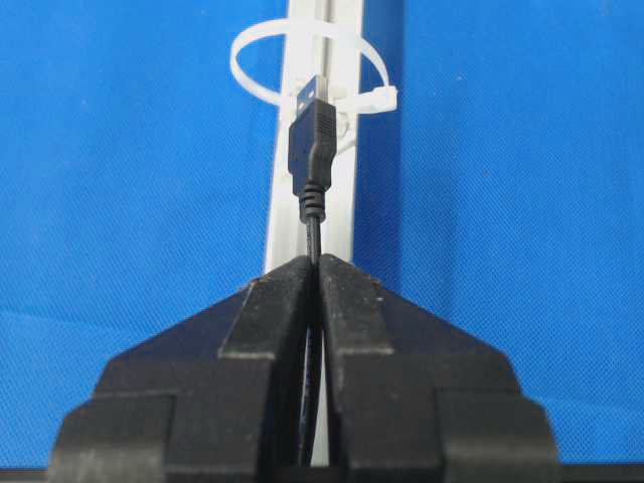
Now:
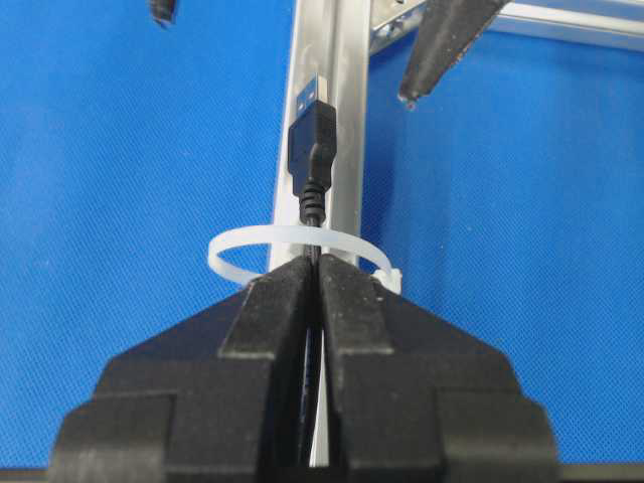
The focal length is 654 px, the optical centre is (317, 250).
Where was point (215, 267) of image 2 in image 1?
[238, 76]
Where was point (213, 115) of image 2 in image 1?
out of view
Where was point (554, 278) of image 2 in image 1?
[535, 121]
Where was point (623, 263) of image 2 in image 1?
[596, 109]
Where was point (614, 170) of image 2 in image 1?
[591, 32]
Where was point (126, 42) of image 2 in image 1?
out of view
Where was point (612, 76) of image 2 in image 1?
out of view
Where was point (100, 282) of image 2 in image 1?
[132, 120]
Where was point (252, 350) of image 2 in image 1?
on the gripper
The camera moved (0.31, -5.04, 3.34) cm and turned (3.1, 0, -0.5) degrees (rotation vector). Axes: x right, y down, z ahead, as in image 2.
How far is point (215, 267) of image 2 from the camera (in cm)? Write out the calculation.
Match in image 1: (238, 76)
Lens distortion: small
Corrected for the turn = (238, 76) rotated by (-3.1, 0, 0.5) degrees = (240, 113)
Disparity in y = 113 - 267 = -154 px
Pixels from centre = 113 - 250 = -137 px
Depth = (focal length × move down - pixels from centre × move ahead) / disparity = (654 × (-5.04) - (-137) × 3.34) / (-154) = (-3296.16 - (-457.58)) / (-154) = -2838.58 / (-154) = 18.4 cm
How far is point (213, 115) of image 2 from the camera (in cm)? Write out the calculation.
Match in image 1: out of view, so can't triangulate
Depth by eye ≈ 26.7 cm
